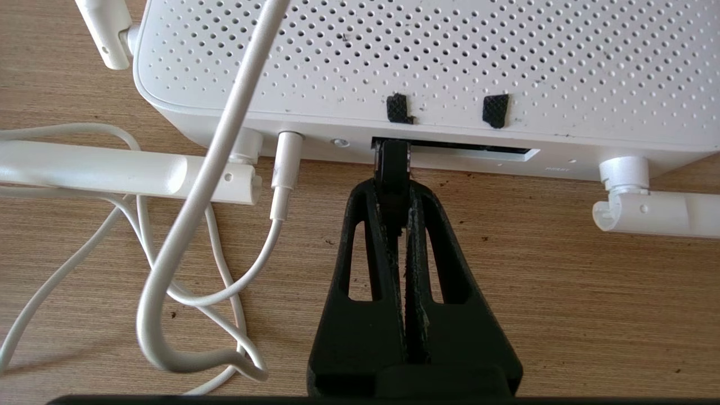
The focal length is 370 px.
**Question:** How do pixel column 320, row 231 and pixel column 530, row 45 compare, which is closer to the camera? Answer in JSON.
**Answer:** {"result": "pixel column 530, row 45"}

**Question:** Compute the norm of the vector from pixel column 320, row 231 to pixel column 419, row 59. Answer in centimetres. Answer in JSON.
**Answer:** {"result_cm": 6.8}

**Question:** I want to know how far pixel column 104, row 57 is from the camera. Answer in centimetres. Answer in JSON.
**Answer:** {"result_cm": 13.0}

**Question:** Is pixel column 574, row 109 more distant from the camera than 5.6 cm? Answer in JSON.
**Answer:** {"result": true}

